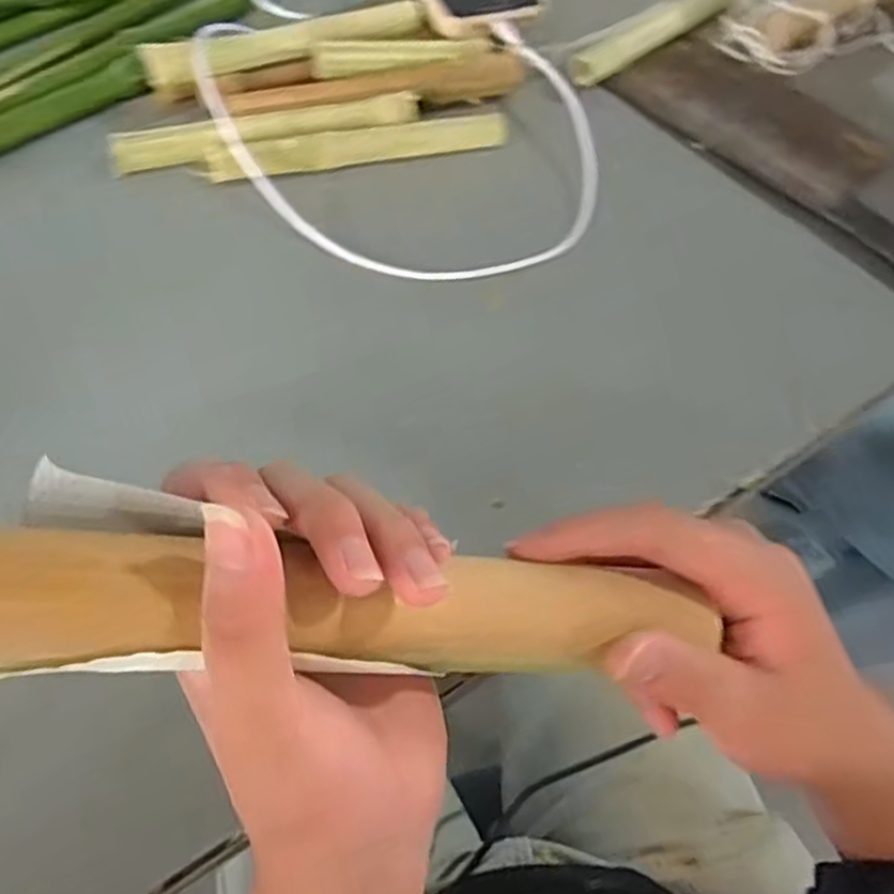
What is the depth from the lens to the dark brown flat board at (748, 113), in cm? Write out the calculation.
Edges: (642, 59), (868, 183)
Actual size across the line of sight: about 17.0 cm
Size in pixels = sqrt((868 - 642)^2 + (183 - 59)^2) = 258 px
Focal length: about 760 px
Distance = focal length * actual size / size in pixels = 760 * 17.0 / 258 = 50.1 cm
